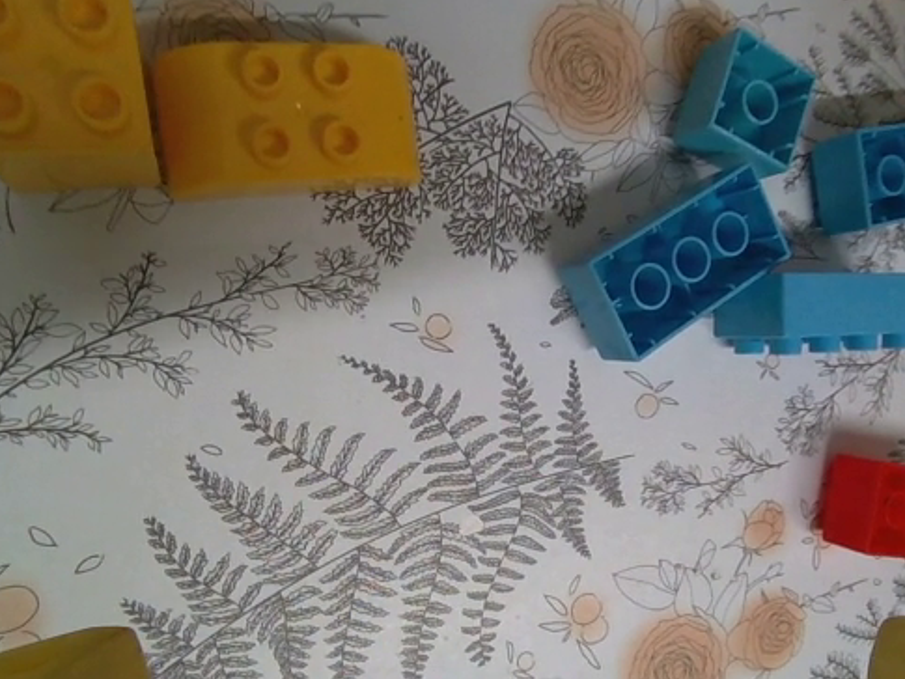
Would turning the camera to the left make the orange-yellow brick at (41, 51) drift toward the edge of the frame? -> No
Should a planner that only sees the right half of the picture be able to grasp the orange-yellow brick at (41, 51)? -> No
